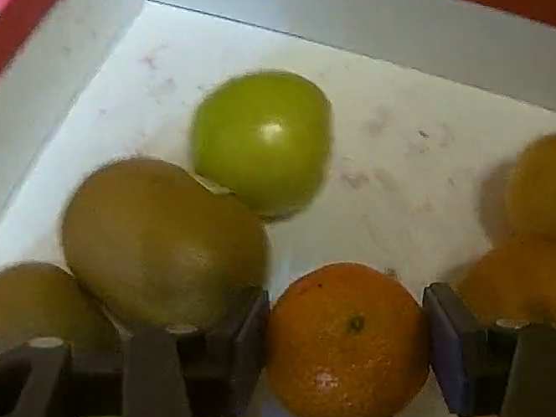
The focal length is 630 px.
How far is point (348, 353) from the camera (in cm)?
12.5
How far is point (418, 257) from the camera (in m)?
0.223
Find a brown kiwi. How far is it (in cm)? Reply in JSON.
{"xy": [28, 302], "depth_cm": 15.8}
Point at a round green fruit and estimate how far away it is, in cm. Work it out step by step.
Location: (260, 136)
Edges: (207, 96), (325, 175)
Apparent span = √((325 − 207)² + (175 − 96)²) = 142 px
Real span ≈ 4.8 cm
Distance from the camera = focal length × real span ÷ apparent span = 630 × 4.8 ÷ 142 = 21.3 cm
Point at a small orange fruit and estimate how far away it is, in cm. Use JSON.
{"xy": [349, 355], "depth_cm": 12.5}
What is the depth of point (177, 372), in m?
0.086
